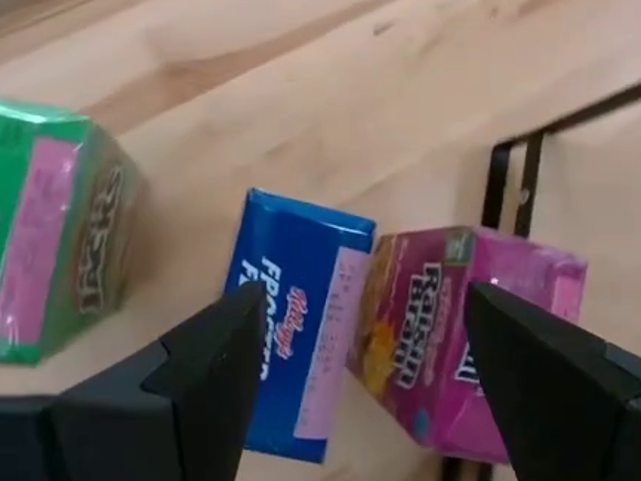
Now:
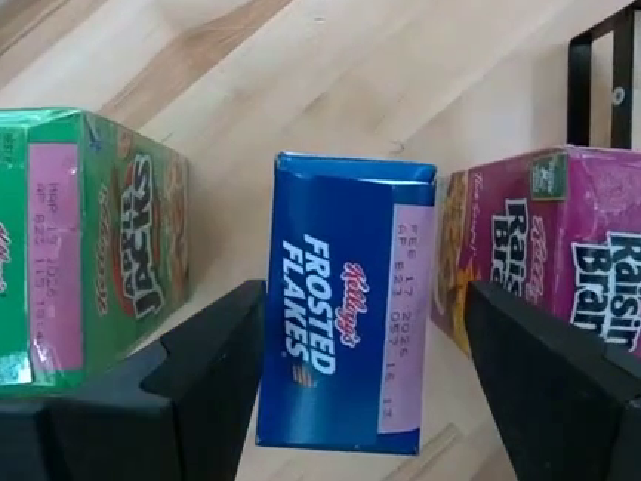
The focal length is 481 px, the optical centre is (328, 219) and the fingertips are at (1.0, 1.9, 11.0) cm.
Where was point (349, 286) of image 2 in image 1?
[291, 306]
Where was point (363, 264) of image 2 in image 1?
[306, 290]
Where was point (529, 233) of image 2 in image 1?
[439, 291]
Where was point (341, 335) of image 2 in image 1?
[277, 347]
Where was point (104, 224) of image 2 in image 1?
[81, 219]
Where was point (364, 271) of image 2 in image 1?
[306, 296]
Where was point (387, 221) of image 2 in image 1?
[331, 258]
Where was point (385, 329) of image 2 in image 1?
[315, 347]
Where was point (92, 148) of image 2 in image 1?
[90, 152]
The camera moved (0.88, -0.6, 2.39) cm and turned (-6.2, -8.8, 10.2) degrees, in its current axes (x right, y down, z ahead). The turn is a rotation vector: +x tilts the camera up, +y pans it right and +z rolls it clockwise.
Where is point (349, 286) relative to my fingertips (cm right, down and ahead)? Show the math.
In image 1: (291, 306)
Lens distortion: small
Without the rotation = (291, 306) rotated by (6.2, 8.8, -10.2) degrees = (376, 252)
Parallax in y = 252 - 286 = -34 px
Pixels from centre = 252 - 219 = 33 px
Depth = (focal length * move down - pixels from centre * move ahead) / parallax = (481 * (-0.6) - 33 * 2.39) / (-34) = (-288.6 - 78.87) / (-34) = -367.47 / (-34) = 10.8 cm
Right of the camera = (x - centre x) * depth / focal length = (349 - 328) * 10.8 / 481 = 0.5 cm
Down from the camera = (y - centre y) * depth / focal length = (286 - 219) * 10.8 / 481 = 1.5 cm
Offset = (right, down, depth) - fingertips = (0.5, 1.5, 10.8) - (1.0, 1.9, 11.0) = (-0.5, -0.4, -0.2) cm
Between the fingers? yes
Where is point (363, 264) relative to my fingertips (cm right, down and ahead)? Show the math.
In image 1: (306, 290)
Lens distortion: small
Without the rotation = (306, 290) rotated by (6.2, 8.8, -10.2) degrees = (388, 234)
Parallax in y = 234 - 264 = -30 px
Pixels from centre = 234 - 219 = 15 px
Depth = (focal length * move down - pixels from centre * move ahead) / parallax = (481 * (-0.6) - 15 * 2.39) / (-30) = (-288.6 - 35.85) / (-30) = -324.45 / (-30) = 10.8 cm
Right of the camera = (x - centre x) * depth / focal length = (363 - 328) * 10.8 / 481 = 0.8 cm
Down from the camera = (y - centre y) * depth / focal length = (264 - 219) * 10.8 / 481 = 1.0 cm
Offset = (right, down, depth) - fingertips = (0.8, 1.0, 10.8) - (1.0, 1.9, 11.0) = (-0.2, -0.9, -0.2) cm
Between the fingers? yes
